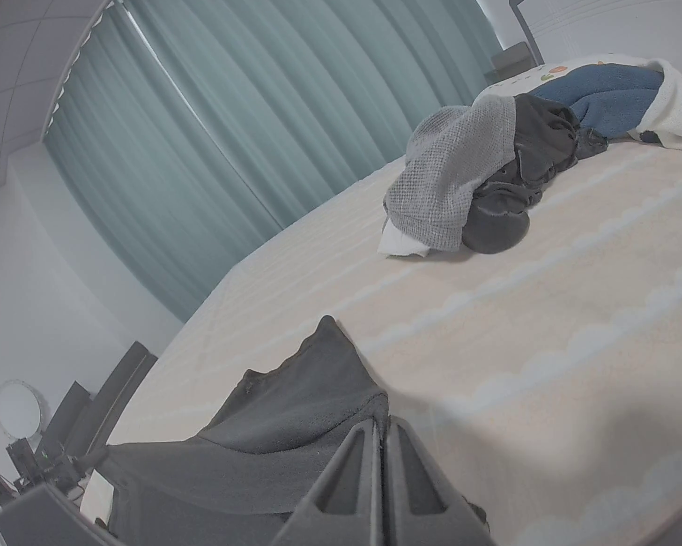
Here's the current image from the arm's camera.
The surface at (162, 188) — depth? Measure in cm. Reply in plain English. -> Close to 153.5 centimetres.
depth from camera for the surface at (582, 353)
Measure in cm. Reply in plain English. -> It's 8.3 centimetres away.
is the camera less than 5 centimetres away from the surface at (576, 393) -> No.
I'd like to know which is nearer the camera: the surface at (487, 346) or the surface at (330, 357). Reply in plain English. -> Looks like the surface at (487, 346).
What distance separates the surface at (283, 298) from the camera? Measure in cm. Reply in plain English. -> I'd estimate 41.5 centimetres.
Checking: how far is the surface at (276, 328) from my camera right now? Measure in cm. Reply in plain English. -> Estimated at 33.9 centimetres.
